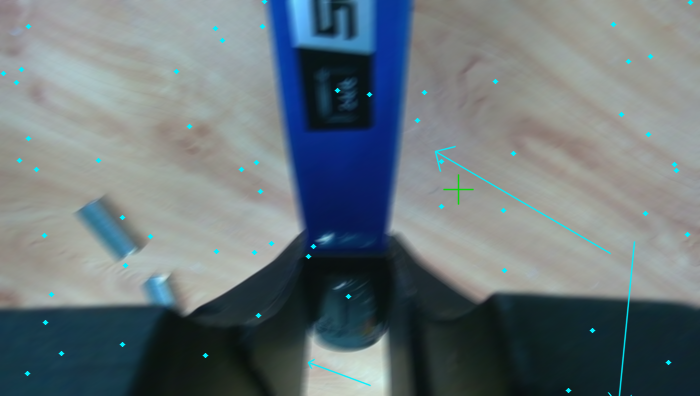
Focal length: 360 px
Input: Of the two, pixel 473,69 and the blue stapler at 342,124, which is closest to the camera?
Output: the blue stapler at 342,124
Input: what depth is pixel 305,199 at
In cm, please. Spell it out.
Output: ten centimetres
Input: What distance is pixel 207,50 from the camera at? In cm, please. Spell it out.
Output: sixteen centimetres
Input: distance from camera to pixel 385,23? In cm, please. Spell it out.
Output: seven centimetres
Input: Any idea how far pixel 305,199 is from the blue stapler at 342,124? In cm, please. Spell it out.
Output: three centimetres
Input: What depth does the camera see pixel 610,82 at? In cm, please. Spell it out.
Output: seventeen centimetres
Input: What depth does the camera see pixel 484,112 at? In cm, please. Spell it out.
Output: seventeen centimetres
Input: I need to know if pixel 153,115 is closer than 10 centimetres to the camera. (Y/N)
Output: N
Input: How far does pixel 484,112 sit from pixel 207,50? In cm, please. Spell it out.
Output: thirteen centimetres
